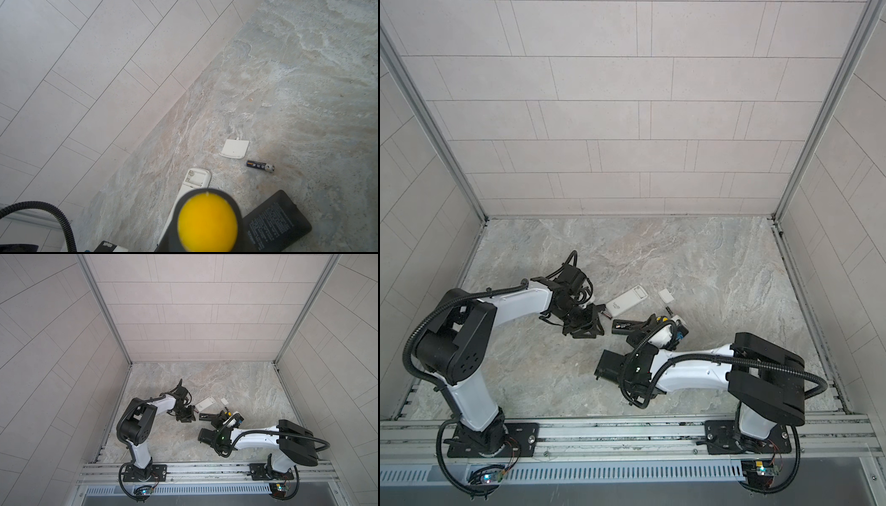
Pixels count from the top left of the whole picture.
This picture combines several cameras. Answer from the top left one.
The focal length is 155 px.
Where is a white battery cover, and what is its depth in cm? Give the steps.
Position in the image: (235, 148)
Endpoints: (231, 158), (237, 138)
Apparent span = sqrt((237 - 231)**2 + (158 - 138)**2) = 21 px
Actual span ~ 3.7 cm
Depth = focal length * actual span / apparent span = 155 * 3.7 / 21 = 27.3 cm
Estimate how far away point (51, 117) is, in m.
0.50
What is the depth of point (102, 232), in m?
0.43
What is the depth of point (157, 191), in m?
0.36
